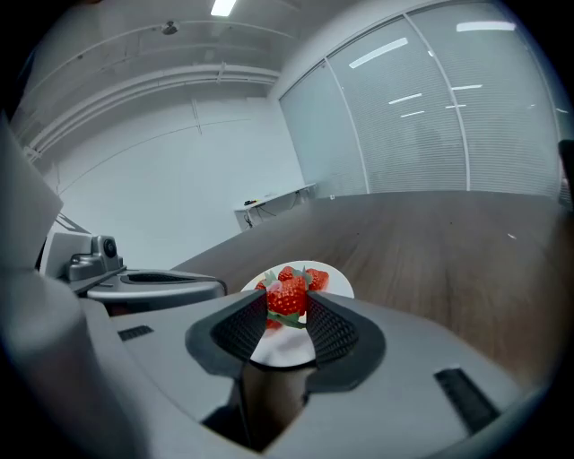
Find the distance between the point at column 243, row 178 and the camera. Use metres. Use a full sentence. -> From the lens, the point at column 243, row 178 is about 1.85 metres away.
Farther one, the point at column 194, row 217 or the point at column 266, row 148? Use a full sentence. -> Between the point at column 194, row 217 and the point at column 266, row 148, the object deeper in the scene is the point at column 266, row 148.
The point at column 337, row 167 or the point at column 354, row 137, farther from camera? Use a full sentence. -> Of the point at column 337, row 167 and the point at column 354, row 137, the more distant from the viewpoint is the point at column 337, row 167.
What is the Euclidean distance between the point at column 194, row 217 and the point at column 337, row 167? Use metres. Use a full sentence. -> The 3D distance between the point at column 194, row 217 and the point at column 337, row 167 comes to 2.00 metres.
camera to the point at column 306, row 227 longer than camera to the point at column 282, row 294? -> Yes
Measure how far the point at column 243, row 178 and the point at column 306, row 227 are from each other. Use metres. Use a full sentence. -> The direct distance between the point at column 243, row 178 and the point at column 306, row 227 works out to 1.75 metres.
